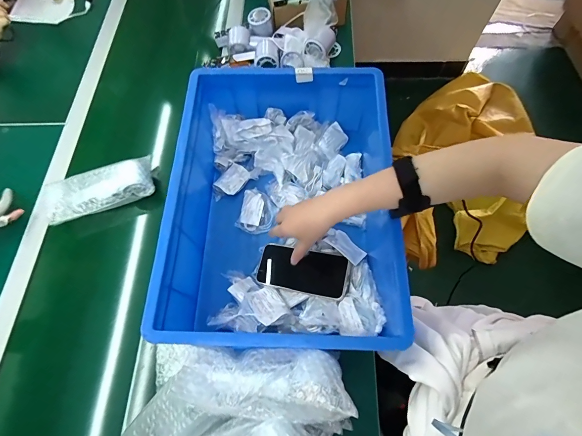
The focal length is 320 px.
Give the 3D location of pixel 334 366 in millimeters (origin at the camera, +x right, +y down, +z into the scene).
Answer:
(51, 175, 373)

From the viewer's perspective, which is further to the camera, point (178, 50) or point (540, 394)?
point (178, 50)

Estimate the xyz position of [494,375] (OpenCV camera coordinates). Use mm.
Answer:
(175, 135, 272)

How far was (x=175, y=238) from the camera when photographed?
470 millimetres

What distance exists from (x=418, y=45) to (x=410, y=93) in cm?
23.5

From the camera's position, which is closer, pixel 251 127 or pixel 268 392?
pixel 268 392

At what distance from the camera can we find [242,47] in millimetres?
763

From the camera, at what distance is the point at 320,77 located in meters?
0.575

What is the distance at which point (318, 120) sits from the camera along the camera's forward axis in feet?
2.208

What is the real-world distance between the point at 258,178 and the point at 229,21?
62.7 cm

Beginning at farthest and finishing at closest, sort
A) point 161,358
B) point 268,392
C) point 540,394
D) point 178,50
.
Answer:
1. point 178,50
2. point 161,358
3. point 268,392
4. point 540,394

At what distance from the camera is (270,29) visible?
2.623 feet

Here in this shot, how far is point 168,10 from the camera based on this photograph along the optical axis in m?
1.141

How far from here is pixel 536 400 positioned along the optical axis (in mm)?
218

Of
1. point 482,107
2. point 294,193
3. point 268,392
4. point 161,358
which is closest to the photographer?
point 268,392

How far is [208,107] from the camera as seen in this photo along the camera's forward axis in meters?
0.627

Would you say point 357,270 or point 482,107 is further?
point 482,107

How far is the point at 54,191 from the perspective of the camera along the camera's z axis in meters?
0.631

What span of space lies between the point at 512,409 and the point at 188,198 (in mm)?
476

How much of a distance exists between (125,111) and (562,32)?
211.8cm

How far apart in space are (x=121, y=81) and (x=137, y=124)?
0.471ft

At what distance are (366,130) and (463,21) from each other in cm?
125.1

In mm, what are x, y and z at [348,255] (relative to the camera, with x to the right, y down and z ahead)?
(99, 64, 547)
